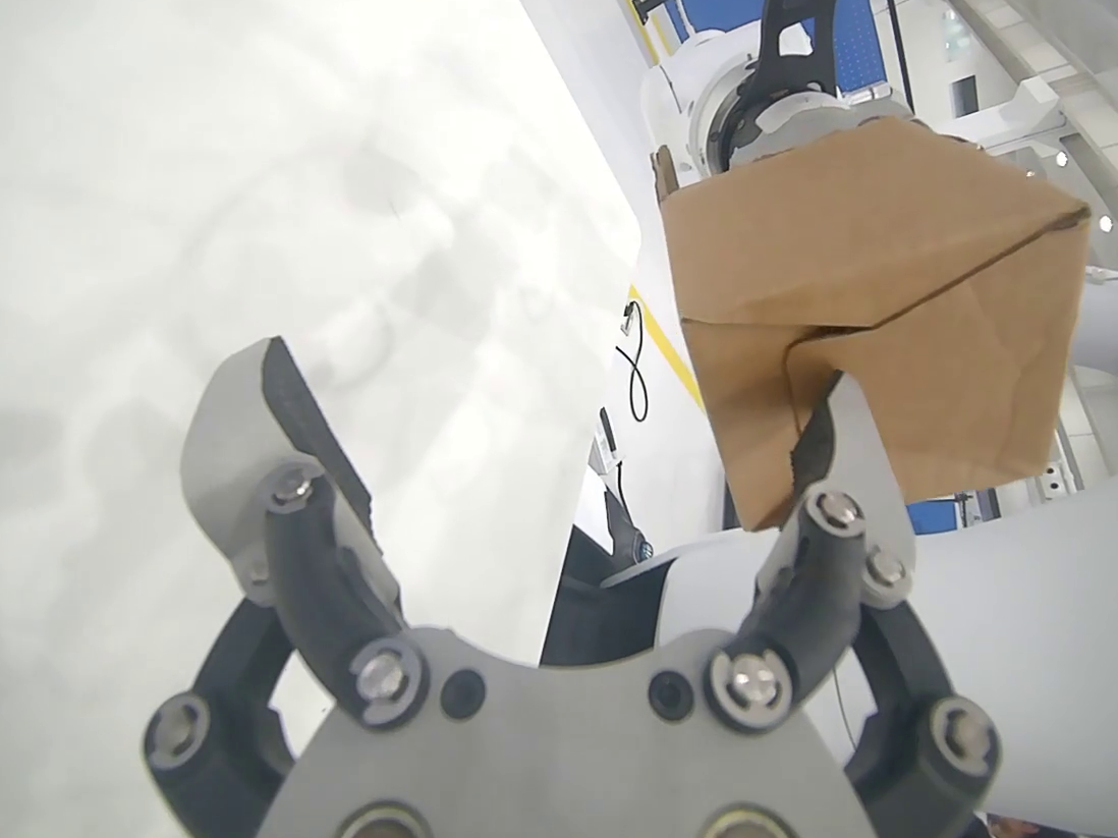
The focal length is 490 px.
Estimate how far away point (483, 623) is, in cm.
35.4
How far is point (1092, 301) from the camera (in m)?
0.376
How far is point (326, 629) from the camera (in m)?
0.063
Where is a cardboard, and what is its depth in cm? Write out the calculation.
Position in the image: (903, 259)
Edges: (687, 344), (1082, 278)
Size in the image = sqrt((1082 - 687)**2 + (344 - 278)**2) = 400 px
True size ~ 8.3 cm
Distance = focal length * true size / size in the image = 490 * 8.3 / 400 = 10.2 cm
